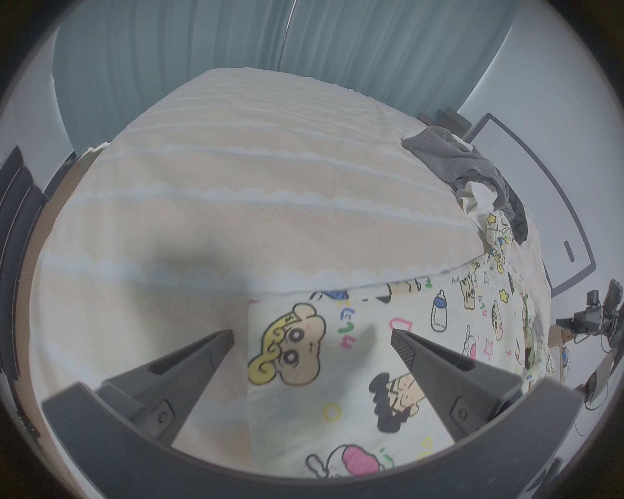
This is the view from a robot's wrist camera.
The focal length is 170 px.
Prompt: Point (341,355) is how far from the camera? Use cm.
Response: 9.1 centimetres

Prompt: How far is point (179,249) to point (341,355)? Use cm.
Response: 12.5 centimetres

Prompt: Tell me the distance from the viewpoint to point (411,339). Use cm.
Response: 7.4 centimetres

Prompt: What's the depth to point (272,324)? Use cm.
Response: 8.5 centimetres

